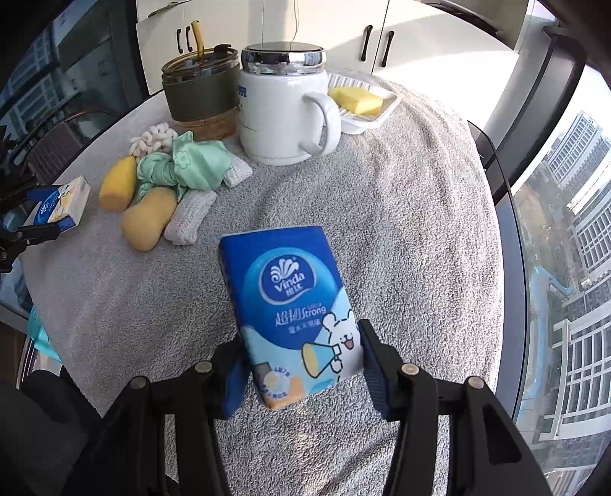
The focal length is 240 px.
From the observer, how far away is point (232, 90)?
0.633ft

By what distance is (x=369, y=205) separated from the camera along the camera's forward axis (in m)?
0.208

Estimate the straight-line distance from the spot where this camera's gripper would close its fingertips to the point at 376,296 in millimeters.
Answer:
64

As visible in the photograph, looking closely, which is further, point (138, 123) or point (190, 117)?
point (138, 123)

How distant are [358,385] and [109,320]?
19.7 cm

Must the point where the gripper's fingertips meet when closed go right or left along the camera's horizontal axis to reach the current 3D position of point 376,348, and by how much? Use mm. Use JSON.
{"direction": "right", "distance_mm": 28}

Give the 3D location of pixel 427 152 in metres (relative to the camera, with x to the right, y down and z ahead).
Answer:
(0.172, -0.160, 0.273)

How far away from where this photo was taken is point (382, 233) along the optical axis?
0.192 metres

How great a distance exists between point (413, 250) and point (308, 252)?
124 millimetres

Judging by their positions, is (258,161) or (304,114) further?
(258,161)

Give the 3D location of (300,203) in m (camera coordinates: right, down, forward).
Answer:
(-0.005, -0.054, 0.201)

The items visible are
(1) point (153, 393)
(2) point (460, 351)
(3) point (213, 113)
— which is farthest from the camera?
(3) point (213, 113)

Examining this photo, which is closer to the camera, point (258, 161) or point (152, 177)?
point (152, 177)

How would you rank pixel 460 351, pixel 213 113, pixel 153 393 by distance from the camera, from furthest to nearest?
pixel 213 113 > pixel 460 351 > pixel 153 393

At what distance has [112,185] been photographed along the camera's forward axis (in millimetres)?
155

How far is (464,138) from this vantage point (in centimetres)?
33.0

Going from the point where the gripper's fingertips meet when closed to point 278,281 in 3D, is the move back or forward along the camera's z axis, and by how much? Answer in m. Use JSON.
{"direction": "back", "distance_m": 0.036}

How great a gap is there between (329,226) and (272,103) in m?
0.118

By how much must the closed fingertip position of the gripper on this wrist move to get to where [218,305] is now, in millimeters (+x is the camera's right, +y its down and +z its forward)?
(-63, -8, 25)

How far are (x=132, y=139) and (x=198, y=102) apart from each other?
78mm

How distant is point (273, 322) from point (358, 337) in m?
0.039

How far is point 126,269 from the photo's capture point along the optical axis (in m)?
0.158

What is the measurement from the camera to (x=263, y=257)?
95 mm

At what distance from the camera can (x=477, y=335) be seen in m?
0.157

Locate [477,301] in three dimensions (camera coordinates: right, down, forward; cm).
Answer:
(15.6, 3.3, 17.1)

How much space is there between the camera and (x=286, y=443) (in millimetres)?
115

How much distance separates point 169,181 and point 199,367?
15.1 cm
